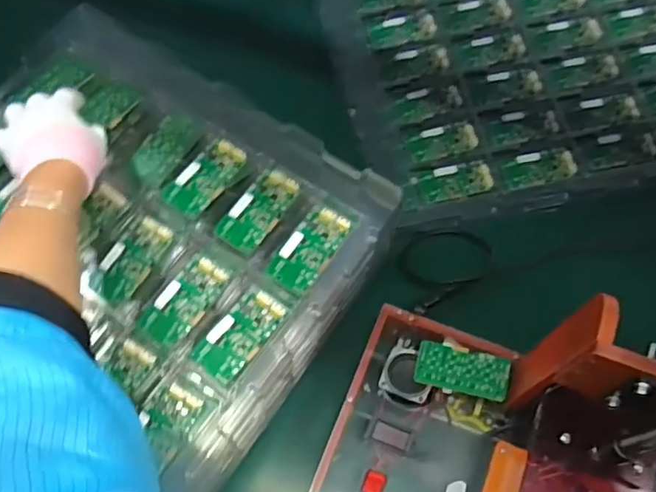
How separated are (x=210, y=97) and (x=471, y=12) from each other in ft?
1.455

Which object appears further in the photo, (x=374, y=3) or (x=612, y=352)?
(x=374, y=3)

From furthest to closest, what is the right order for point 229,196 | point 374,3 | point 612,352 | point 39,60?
point 374,3
point 39,60
point 229,196
point 612,352

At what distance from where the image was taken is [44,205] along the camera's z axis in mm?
465

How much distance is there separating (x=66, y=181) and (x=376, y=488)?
40.7 cm

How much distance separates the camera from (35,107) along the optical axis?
1.826ft

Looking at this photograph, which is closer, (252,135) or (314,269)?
(314,269)

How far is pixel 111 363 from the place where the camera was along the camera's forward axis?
521mm

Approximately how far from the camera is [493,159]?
0.809 metres

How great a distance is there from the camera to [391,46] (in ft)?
2.928

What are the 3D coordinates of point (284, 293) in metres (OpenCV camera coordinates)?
(-0.045, 0.051, 0.566)

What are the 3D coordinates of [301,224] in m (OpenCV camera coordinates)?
(-0.029, -0.018, 0.600)

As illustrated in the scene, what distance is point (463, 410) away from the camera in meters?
0.634

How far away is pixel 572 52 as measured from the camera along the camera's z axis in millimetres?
894

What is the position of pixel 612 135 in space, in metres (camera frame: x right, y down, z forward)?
(0.384, -0.141, 0.825)

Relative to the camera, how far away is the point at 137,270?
0.569 meters

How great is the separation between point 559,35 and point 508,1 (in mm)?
90

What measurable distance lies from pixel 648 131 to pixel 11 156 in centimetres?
77.6

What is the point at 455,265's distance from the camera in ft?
2.365

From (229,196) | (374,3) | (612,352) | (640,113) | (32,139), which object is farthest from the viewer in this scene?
(374,3)

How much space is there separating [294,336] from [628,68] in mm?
655

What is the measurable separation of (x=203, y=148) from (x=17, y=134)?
18.3 centimetres

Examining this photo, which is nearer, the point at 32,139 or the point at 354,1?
the point at 32,139
